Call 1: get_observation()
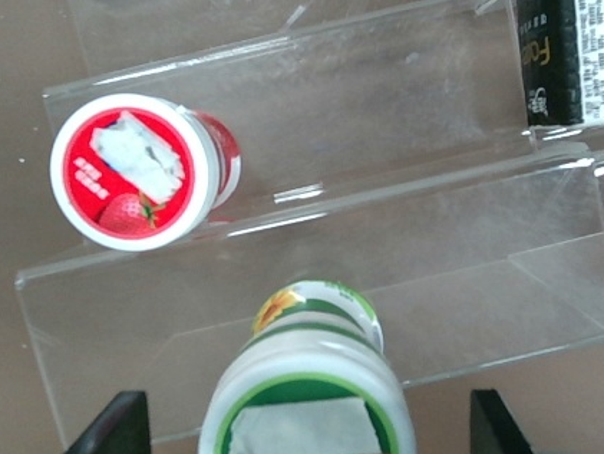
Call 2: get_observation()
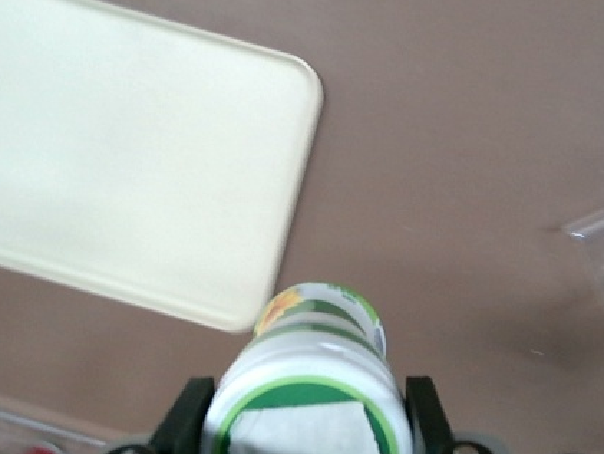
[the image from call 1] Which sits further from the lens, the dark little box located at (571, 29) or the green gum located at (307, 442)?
dark little box

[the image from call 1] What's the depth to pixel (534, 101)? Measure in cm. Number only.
23.9

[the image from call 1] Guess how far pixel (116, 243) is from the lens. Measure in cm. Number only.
19.6

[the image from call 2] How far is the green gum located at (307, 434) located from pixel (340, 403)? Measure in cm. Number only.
1.1

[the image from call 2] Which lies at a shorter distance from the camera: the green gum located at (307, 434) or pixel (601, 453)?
green gum located at (307, 434)

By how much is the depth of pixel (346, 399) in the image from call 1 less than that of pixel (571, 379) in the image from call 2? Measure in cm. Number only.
39.2

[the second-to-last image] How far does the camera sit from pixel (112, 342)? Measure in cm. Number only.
22.4

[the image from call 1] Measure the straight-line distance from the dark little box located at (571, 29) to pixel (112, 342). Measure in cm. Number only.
21.7

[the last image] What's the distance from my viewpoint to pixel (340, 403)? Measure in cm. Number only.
13.2

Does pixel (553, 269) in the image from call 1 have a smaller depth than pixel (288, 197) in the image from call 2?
yes

